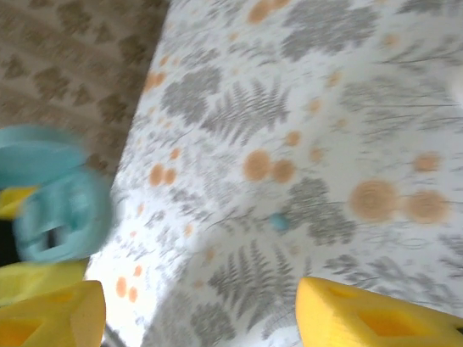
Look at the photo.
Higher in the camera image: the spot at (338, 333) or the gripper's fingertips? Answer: The gripper's fingertips are higher in the camera image.
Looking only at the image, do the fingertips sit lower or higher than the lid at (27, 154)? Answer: In the image, the fingertips appear lower than the lid at (27, 154).
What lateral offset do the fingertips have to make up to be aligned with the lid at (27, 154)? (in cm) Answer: Just about 7.1 cm to the left.
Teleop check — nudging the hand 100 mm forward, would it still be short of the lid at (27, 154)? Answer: No.
